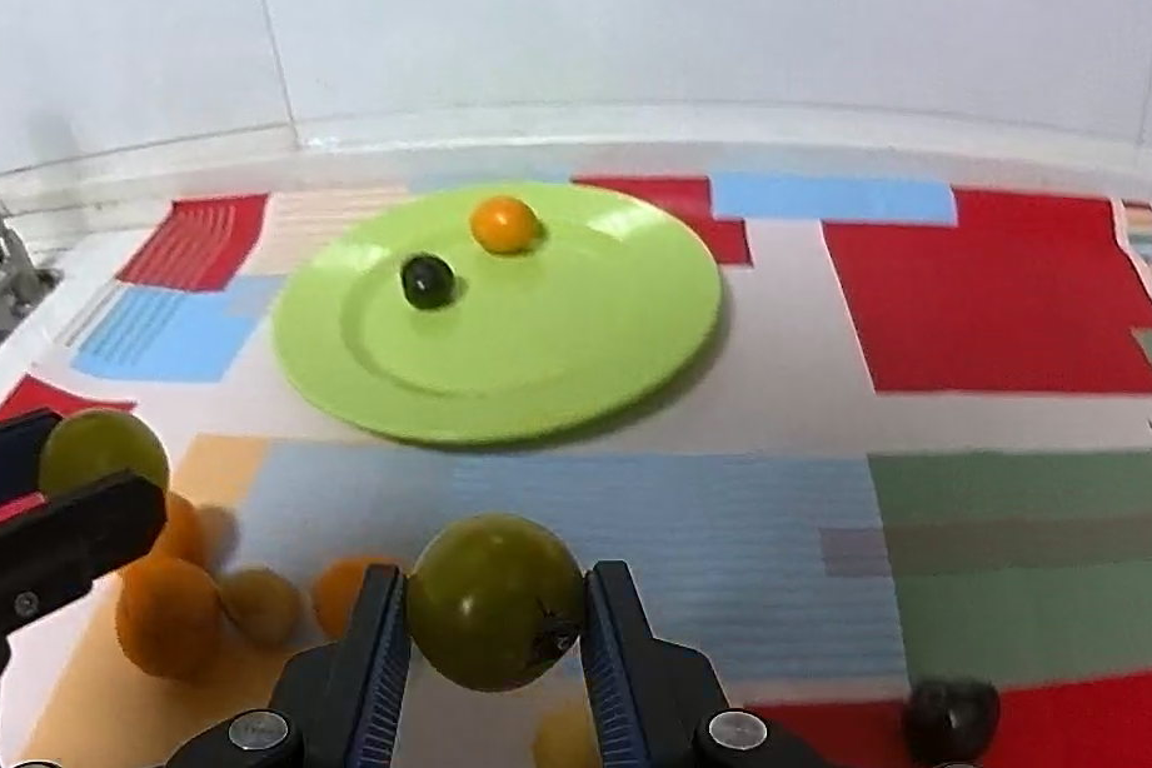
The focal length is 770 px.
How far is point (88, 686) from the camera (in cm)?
23.9
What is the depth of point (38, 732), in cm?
22.3
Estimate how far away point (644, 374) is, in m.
0.311
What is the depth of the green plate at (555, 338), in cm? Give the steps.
True span ≈ 21.5 cm
Edges: (274, 330), (719, 298)
Apparent span = sqrt((719 - 274)^2 + (330 - 298)^2) = 446 px
Distance from the camera = focal length * true span / apparent span = 770 * 21.5 / 446 = 37.1 cm
